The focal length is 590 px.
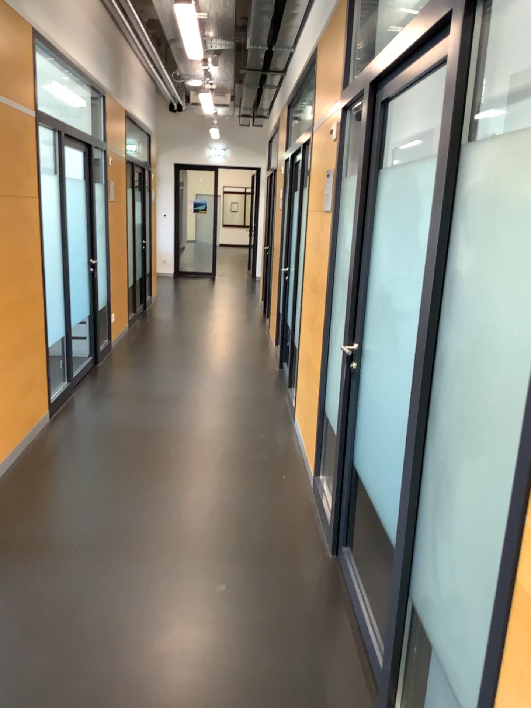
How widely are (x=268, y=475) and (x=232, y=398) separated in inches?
58.2

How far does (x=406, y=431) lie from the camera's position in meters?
1.67

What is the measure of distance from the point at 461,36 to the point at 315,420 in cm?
257

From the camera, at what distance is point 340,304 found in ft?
8.48

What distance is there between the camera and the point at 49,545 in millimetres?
2691

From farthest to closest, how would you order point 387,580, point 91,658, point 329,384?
point 329,384
point 387,580
point 91,658

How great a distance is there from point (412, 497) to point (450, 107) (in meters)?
1.03

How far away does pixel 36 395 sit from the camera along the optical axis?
370 centimetres

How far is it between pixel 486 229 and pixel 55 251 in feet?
12.0

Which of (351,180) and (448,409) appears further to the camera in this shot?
(351,180)

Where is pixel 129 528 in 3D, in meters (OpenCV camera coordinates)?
(-0.66, 0.89, 2.87)

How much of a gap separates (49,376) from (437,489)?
358 centimetres

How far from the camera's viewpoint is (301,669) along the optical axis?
6.72 ft

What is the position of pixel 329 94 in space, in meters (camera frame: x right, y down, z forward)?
(0.38, -1.49, 3.46)

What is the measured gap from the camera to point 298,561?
2.67 metres

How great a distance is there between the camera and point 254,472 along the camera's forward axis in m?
3.56

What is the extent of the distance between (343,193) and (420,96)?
3.93 feet

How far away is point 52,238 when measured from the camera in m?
4.25

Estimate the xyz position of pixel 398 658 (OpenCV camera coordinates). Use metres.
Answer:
(0.41, 0.95, 1.79)

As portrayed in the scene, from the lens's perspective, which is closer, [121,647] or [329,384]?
[121,647]

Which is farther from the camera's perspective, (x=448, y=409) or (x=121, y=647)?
(x=121, y=647)

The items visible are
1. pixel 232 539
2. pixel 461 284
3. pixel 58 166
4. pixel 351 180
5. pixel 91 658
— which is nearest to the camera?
pixel 461 284

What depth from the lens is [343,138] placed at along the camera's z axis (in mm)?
2475
